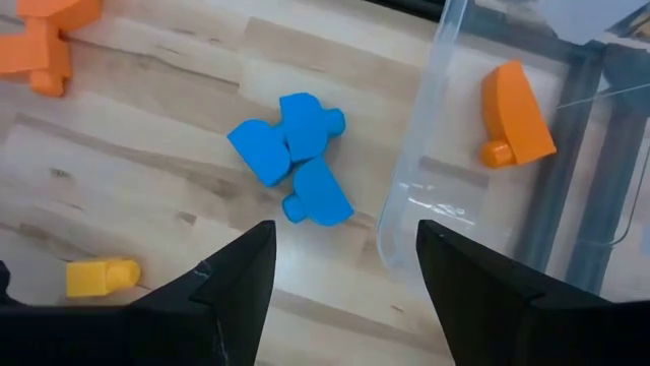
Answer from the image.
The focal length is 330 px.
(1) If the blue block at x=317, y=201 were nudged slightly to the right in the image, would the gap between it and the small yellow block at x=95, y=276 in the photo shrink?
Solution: no
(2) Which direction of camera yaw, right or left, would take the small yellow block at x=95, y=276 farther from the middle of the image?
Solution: right
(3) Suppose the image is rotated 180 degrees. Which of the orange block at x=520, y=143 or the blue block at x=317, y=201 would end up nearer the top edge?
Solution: the blue block
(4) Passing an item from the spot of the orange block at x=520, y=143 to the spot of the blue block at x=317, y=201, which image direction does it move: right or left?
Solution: left
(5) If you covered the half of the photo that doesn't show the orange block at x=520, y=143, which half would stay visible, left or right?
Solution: right
